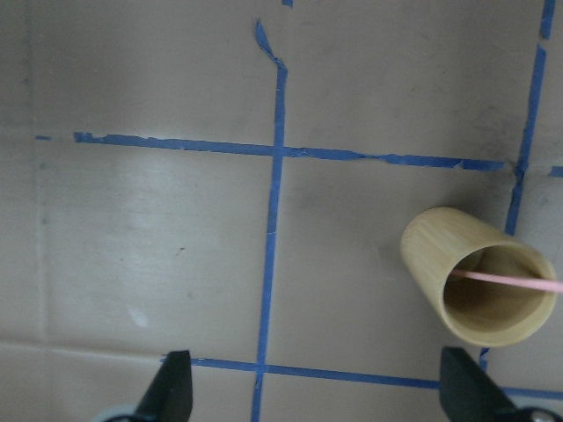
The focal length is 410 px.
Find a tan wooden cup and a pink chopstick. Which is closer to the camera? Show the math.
Tan wooden cup: pixel (487, 314), depth ≈ 33.2 cm
Pink chopstick: pixel (530, 283), depth ≈ 29.9 cm
Comparison: 29.9 < 33.2
Closer to the camera: pink chopstick
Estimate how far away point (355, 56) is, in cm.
38.6
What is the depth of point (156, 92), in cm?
40.2
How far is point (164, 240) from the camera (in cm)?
43.2
